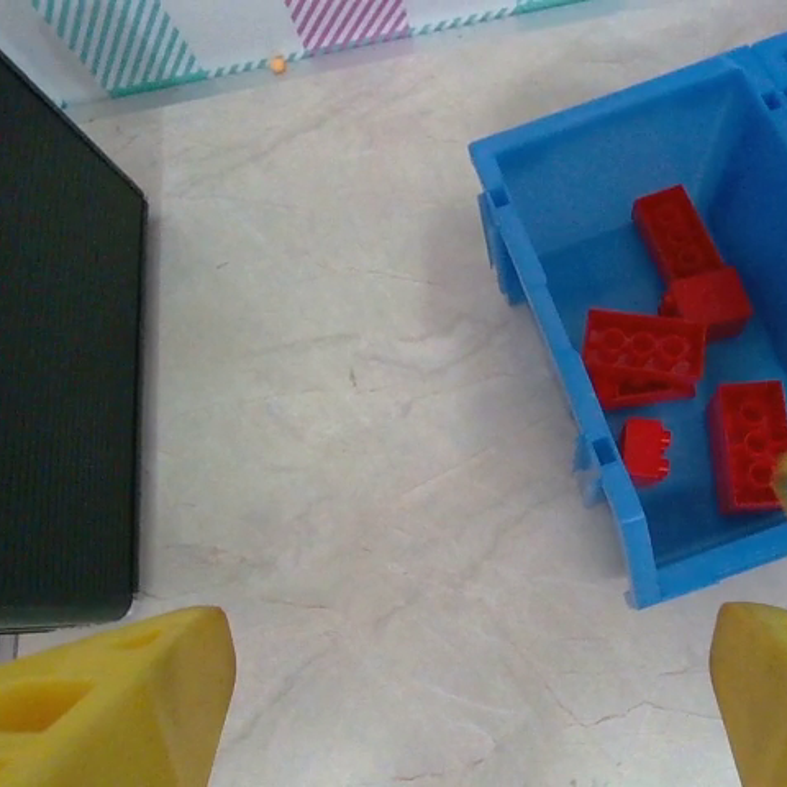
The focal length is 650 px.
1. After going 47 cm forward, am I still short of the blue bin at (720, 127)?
No
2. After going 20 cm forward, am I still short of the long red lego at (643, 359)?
Yes
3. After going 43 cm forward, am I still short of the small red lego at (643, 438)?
No
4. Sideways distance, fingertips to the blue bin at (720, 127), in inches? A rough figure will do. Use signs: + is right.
+6
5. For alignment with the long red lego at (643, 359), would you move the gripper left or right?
right
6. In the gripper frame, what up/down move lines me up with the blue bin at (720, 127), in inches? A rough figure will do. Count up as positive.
+2
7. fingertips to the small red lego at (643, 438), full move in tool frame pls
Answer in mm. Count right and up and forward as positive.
+96, -101, +233
